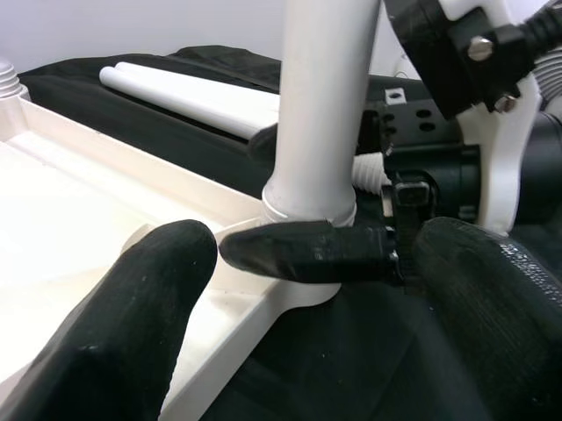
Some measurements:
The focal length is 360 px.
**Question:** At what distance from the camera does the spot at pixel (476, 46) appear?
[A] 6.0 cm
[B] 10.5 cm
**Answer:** [B] 10.5 cm

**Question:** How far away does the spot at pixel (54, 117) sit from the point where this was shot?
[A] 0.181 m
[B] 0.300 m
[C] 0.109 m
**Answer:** [B] 0.300 m

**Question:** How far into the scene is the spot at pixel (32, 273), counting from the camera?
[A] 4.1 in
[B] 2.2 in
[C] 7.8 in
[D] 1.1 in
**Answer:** [C] 7.8 in

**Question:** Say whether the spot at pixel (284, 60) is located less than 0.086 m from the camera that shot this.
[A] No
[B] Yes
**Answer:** [A] No

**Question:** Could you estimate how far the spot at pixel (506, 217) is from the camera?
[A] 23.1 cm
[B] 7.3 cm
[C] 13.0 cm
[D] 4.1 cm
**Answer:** [C] 13.0 cm

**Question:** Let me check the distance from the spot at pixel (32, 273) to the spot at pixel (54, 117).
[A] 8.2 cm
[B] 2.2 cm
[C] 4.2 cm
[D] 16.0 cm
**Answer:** [D] 16.0 cm

